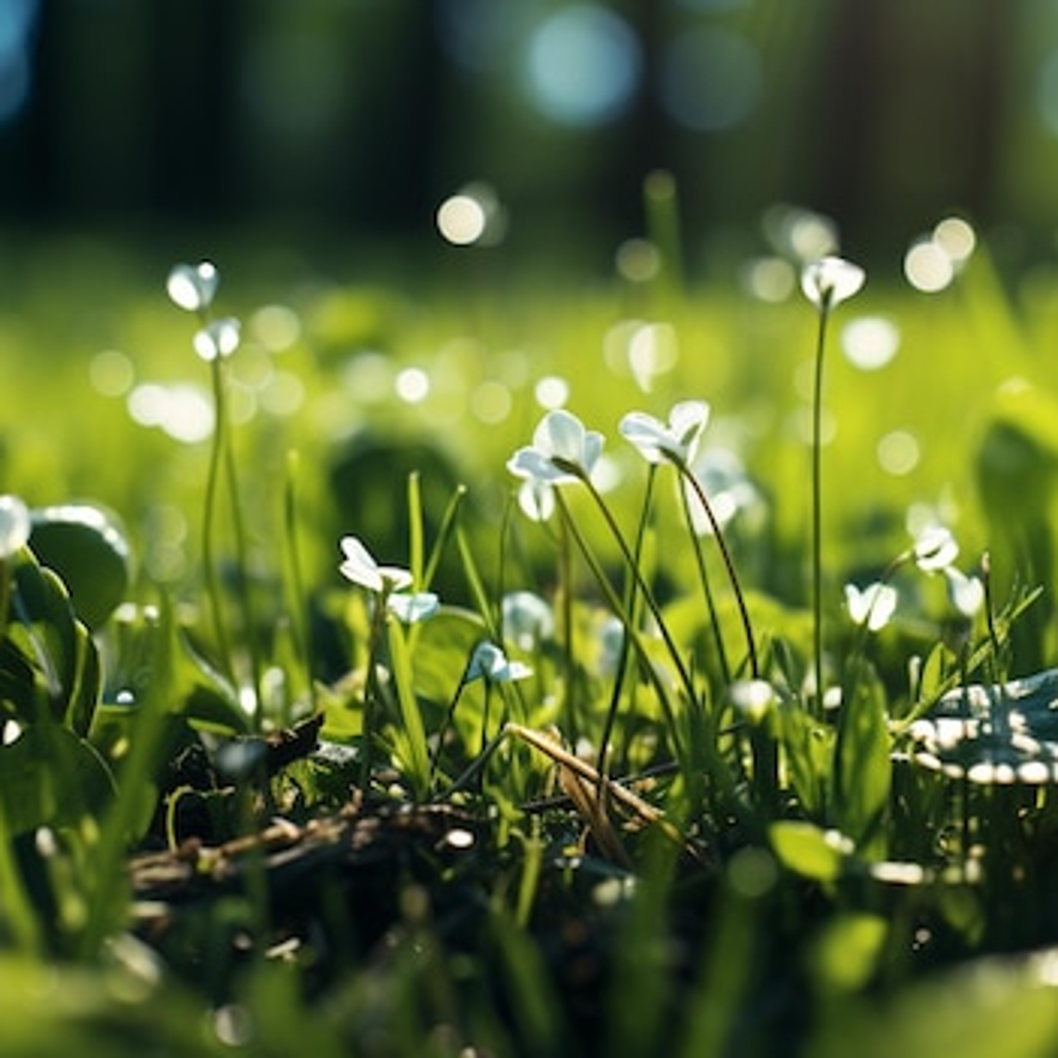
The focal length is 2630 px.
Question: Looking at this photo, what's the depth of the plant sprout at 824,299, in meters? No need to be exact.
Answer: I'd say 0.40 m.

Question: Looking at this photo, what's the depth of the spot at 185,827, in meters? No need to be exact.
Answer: I'd say 0.41 m.

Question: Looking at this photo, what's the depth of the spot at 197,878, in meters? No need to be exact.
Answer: I'd say 0.37 m.

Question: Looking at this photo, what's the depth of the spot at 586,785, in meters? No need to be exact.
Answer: I'd say 0.40 m.

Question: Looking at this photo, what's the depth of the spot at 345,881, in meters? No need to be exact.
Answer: I'd say 0.38 m.

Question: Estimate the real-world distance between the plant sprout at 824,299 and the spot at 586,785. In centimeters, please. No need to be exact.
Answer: Around 8 cm.

